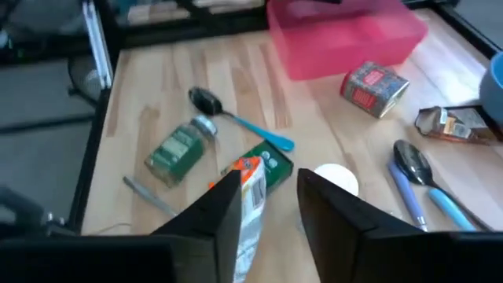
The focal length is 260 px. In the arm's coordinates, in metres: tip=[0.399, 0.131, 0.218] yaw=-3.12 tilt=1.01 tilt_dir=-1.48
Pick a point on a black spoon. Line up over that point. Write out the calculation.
Black spoon: at (205, 101)
Going straight down, the gripper lands at: (283, 277)
Error right in the image ≈ -0.107 m
Error up in the image ≈ 0.256 m
Image right, in the arm's axes = (cos(yaw), sin(yaw)) = (cos(-3.12), sin(-3.12)) = (-1.000, -0.022)
Image up, in the arm's axes = (-sin(yaw), cos(yaw)) = (0.022, -1.000)
Move = error right * image right + error up * image up = -0.107 * (-1.000, -0.022) + 0.256 * (0.022, -1.000) = (0.113, -0.254) m
Goal = tip + move = (0.399, 0.131) + (0.113, -0.254) = (0.512, -0.123) m
Distance to move = sqrt(0.113^2 + (-0.254)^2) = 0.278 m
Lined up before the move (within 0.02 m)? 0.278 >= 0.02, so no
